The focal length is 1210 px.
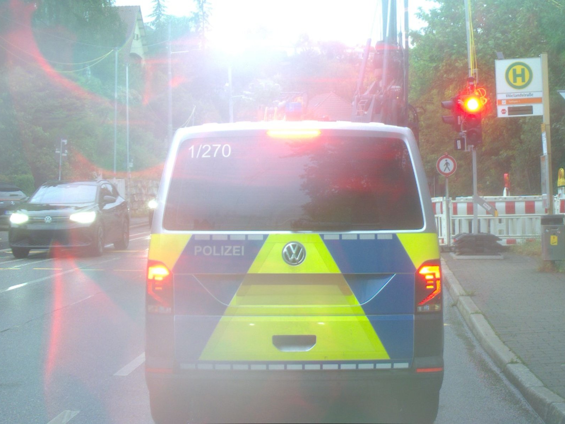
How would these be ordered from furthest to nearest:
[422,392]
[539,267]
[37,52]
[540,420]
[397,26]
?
[397,26] > [37,52] > [539,267] > [540,420] > [422,392]

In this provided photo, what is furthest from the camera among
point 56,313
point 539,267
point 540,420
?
point 539,267

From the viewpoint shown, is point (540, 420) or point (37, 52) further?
point (37, 52)

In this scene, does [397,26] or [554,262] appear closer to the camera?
[554,262]

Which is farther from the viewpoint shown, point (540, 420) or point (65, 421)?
point (540, 420)

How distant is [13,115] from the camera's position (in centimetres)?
3048

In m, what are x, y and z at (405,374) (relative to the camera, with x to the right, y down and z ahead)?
(0.71, 0.93, 7.01)

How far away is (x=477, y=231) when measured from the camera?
24343 mm

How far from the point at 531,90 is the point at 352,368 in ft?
42.1

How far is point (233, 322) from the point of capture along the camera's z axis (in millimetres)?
7002

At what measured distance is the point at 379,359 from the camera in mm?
6979

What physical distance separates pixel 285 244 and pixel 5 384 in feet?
11.3

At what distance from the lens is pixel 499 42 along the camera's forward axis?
32245 millimetres

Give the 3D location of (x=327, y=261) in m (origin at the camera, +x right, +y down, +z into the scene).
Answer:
(0.26, 0.29, 7.00)

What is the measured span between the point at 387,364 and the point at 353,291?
1.51ft

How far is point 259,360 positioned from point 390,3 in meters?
51.7

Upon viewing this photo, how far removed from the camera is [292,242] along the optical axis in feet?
22.9

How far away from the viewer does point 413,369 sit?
6.99 m

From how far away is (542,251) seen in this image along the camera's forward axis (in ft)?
74.8

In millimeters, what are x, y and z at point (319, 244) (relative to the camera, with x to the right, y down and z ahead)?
(213, 187, 6969)

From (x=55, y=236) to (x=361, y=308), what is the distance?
18752 millimetres

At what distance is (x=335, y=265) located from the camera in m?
6.98

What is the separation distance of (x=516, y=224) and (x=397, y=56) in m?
33.6
